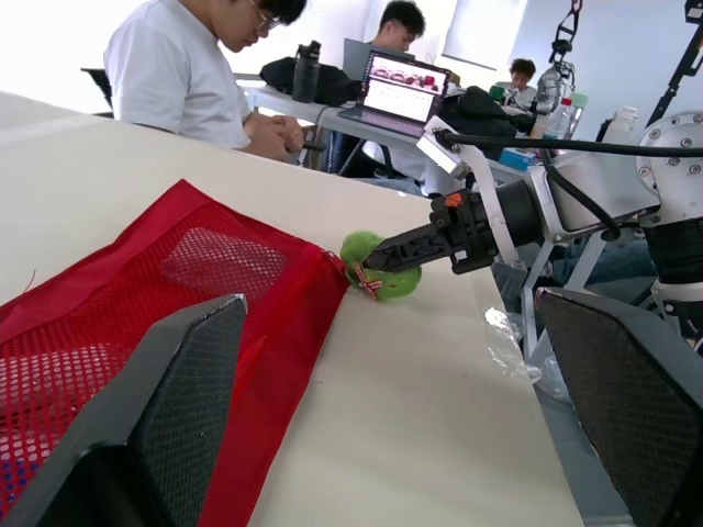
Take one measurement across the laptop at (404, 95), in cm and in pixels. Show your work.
Real span ~ 28.0 cm
Edge pixels: (363, 84), (440, 106)
Apparent span = sqrt((440 - 363)**2 + (106 - 84)**2) = 80 px
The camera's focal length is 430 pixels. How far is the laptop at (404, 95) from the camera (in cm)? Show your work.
Distance = focal length * real span / apparent span = 430 * 28.0 / 80 = 150.5 cm
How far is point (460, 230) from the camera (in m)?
0.315
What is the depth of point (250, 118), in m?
1.137
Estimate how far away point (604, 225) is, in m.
0.282
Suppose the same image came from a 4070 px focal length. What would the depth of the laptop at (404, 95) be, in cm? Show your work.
Distance = focal length * real span / apparent span = 4070 * 28.0 / 80 = 1424.5 cm
